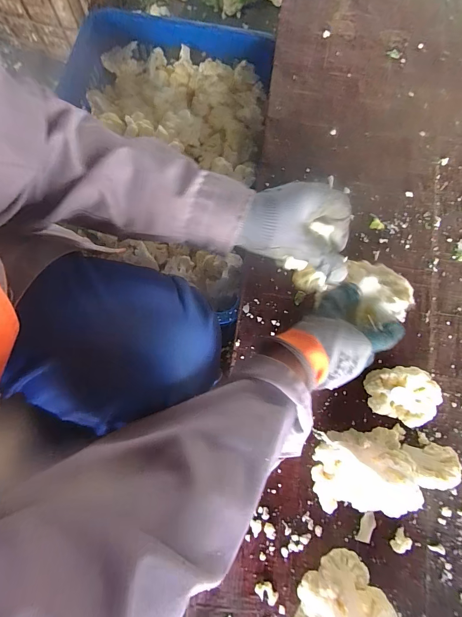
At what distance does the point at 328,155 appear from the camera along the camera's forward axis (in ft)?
1.612

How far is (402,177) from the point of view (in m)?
0.482

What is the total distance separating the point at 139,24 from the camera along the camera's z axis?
59.0 cm

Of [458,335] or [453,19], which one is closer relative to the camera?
[458,335]

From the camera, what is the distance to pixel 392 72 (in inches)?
20.90

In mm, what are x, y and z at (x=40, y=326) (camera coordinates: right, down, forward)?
(-160, 15, 269)

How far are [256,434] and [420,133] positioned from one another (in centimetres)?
52.7

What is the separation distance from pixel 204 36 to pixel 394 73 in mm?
342

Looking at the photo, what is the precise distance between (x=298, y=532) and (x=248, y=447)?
0.689 feet

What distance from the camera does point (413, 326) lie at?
0.435 metres

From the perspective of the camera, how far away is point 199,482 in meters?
0.207

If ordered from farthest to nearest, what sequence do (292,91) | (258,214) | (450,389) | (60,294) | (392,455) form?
(292,91), (450,389), (392,455), (258,214), (60,294)

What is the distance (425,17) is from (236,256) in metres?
0.518

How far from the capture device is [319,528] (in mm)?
371

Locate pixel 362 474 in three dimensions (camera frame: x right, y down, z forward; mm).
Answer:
(139, 175, 340)

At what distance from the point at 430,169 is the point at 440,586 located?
54.4 cm

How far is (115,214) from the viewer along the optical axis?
30.0 cm

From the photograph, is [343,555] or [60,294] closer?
[60,294]

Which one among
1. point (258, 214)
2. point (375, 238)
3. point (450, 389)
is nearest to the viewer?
point (258, 214)

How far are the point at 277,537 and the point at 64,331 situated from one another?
0.327m

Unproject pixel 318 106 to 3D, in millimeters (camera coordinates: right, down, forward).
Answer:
(140, -325, 517)

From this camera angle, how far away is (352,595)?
32.2cm

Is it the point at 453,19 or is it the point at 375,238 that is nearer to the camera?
the point at 375,238
